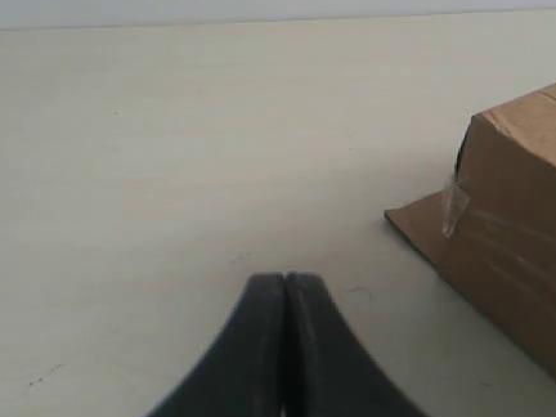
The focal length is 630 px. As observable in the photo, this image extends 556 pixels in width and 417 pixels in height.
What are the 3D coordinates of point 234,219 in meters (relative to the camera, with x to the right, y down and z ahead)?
(-0.028, 0.007, 0.415)

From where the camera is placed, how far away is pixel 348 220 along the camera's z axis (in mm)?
410

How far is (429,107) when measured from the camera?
20.38 inches

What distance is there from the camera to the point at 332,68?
1.887ft

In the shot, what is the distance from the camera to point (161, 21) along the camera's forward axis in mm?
663

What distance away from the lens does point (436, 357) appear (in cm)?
32.8

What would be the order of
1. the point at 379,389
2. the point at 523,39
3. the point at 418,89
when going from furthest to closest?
the point at 523,39 → the point at 418,89 → the point at 379,389

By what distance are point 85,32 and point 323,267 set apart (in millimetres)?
417

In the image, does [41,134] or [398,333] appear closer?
[398,333]

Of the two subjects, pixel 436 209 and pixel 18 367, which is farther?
pixel 436 209

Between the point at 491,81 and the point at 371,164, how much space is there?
16.8 cm

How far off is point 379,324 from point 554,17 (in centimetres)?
46.7

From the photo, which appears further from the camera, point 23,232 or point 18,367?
point 23,232

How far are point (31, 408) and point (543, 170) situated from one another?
0.855 feet

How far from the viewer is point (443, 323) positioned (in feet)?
1.127

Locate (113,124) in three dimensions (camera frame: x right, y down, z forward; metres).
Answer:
(-0.133, -0.068, 0.510)

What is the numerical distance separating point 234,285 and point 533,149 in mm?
179

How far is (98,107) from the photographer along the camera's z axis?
53.3 cm

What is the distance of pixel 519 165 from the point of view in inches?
11.40

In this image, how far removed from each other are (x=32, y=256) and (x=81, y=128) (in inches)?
5.82

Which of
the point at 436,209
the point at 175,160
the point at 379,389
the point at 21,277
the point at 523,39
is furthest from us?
the point at 523,39

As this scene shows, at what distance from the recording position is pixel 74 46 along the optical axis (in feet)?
2.057

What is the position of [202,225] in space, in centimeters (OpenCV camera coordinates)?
(-4.9, 1.1, 41.1)
